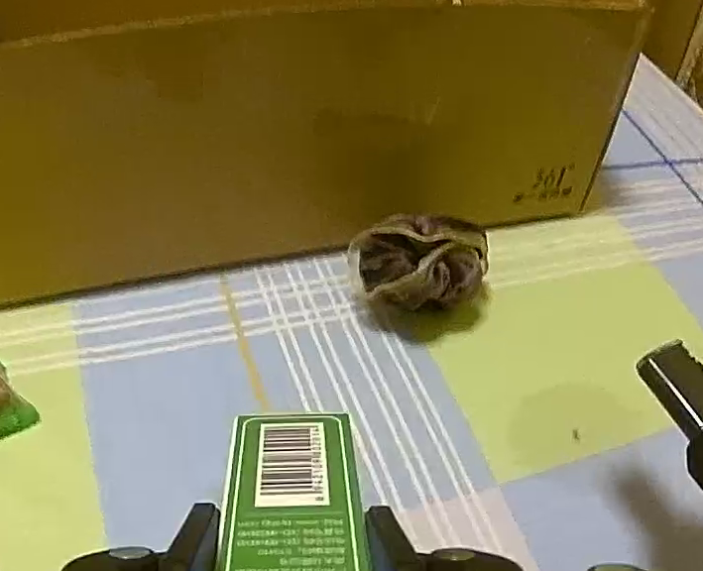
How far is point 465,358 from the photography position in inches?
12.61

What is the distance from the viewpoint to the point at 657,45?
3.389 ft

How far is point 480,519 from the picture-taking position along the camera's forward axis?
0.868 ft

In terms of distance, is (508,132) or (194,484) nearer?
(194,484)

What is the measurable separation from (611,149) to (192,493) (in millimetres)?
341

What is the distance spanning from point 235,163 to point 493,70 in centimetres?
11.6

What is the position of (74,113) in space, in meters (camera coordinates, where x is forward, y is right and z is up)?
(0.252, -0.100, 0.064)

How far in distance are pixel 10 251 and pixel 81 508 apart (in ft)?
0.372

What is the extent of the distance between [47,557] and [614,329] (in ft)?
0.887

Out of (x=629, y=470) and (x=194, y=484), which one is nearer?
(x=194, y=484)

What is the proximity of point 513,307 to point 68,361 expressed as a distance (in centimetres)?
20.3

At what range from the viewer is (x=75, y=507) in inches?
9.76

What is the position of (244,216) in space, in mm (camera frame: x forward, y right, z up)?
(319, -46, 30)

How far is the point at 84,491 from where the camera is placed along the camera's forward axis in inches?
9.97

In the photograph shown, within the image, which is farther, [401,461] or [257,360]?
[257,360]

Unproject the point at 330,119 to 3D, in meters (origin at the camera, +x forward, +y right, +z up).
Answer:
(0.296, -0.008, 0.068)

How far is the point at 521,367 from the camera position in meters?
0.320

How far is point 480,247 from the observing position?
0.313m

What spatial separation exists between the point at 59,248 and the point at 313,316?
11.5cm

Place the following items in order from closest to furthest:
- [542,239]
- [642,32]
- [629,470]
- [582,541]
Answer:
[582,541] → [629,470] → [642,32] → [542,239]

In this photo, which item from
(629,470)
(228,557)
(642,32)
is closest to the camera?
(228,557)

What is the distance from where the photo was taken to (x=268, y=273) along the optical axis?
34.3 centimetres

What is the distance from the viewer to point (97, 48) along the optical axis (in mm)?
237
